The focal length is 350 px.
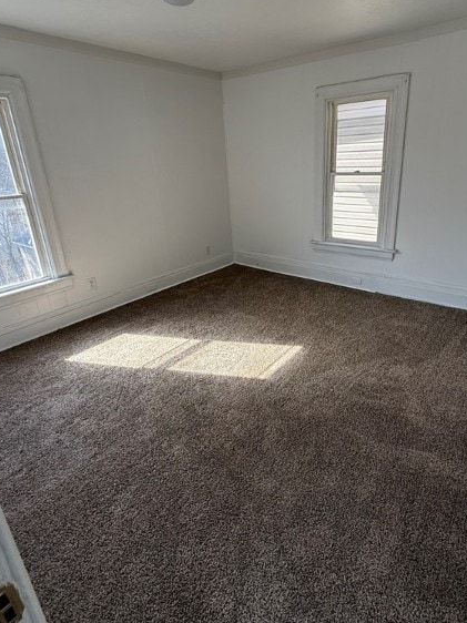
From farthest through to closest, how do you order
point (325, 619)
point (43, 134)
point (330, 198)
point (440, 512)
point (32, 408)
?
point (330, 198) > point (43, 134) > point (32, 408) > point (440, 512) > point (325, 619)

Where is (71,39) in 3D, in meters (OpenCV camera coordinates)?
(-1.34, -2.28, 2.85)

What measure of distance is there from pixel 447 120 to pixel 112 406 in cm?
342

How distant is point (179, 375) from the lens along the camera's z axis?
2640 millimetres

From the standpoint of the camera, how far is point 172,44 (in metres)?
2.95

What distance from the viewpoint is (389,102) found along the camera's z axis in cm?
294

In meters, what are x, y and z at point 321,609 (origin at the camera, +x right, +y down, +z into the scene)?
(0.31, 1.02, 1.30)

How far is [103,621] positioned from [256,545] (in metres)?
0.57

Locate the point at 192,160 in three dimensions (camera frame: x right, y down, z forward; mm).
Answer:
(-470, -1806, 4047)

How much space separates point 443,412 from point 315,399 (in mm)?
752

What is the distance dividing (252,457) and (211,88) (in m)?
3.99

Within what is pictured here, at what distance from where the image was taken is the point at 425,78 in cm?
267

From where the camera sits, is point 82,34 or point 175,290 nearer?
point 82,34

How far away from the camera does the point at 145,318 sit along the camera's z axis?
11.6 ft

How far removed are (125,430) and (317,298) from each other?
7.44 ft

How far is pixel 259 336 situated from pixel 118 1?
2568 mm

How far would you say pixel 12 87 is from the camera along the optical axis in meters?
2.70

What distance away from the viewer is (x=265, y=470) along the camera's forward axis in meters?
1.84

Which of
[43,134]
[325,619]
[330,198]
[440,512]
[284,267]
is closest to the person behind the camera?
[325,619]

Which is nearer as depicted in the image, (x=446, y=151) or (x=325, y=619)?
(x=325, y=619)

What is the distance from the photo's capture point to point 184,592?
1.41m

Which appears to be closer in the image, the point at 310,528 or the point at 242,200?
the point at 310,528

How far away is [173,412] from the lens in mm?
2288
